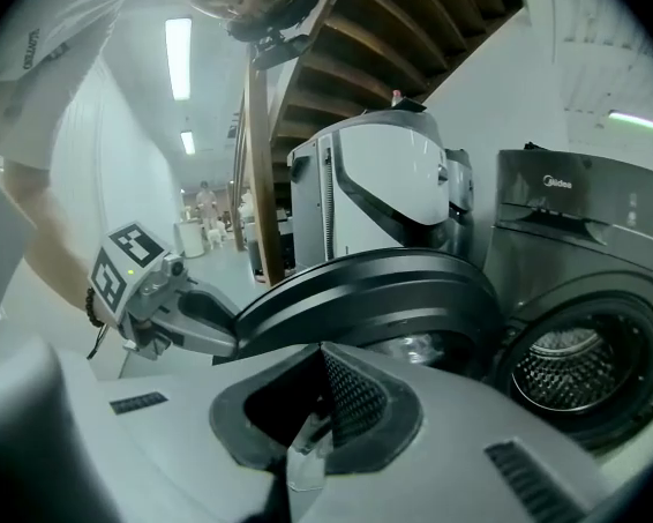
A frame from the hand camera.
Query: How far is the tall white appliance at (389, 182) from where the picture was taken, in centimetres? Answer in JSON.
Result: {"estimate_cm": 47.9}
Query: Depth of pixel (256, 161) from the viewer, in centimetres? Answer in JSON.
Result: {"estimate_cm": 112.3}
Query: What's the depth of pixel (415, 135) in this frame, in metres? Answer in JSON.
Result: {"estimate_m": 0.420}
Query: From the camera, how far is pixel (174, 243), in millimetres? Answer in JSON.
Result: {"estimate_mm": 2540}
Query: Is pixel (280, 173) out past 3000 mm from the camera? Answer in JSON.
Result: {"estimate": false}
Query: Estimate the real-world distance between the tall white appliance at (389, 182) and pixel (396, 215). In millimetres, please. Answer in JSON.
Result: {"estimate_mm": 99}
